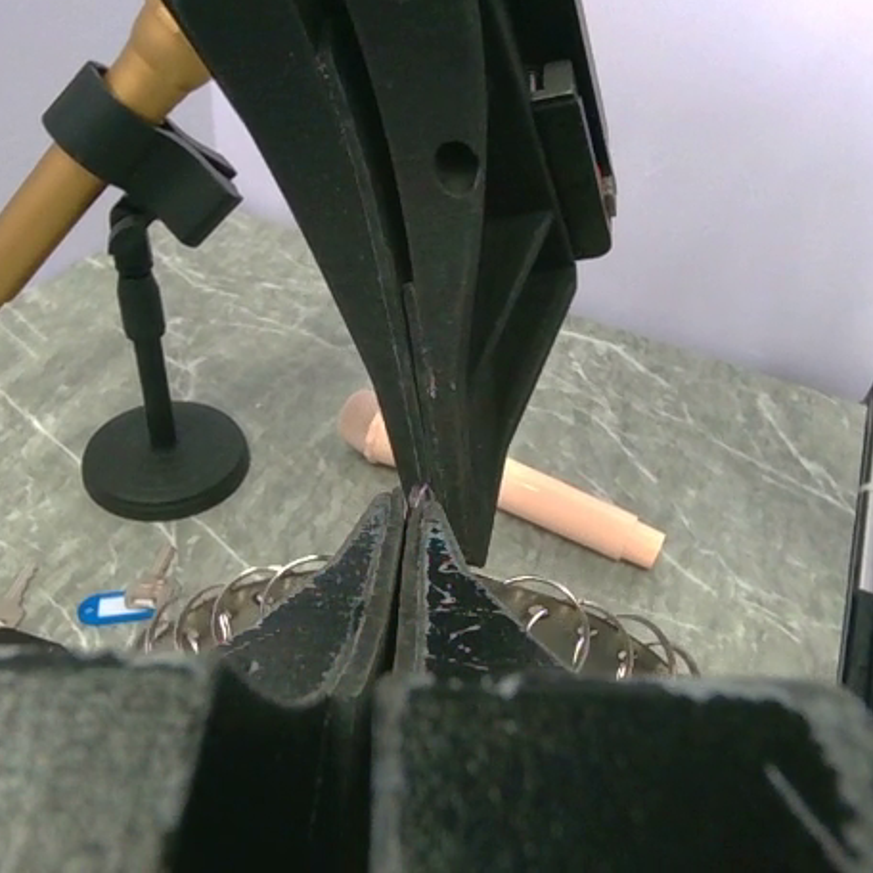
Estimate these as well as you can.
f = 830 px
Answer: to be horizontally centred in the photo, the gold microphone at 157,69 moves right.
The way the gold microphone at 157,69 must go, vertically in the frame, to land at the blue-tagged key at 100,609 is down.
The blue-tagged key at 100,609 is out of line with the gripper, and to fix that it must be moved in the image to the right.
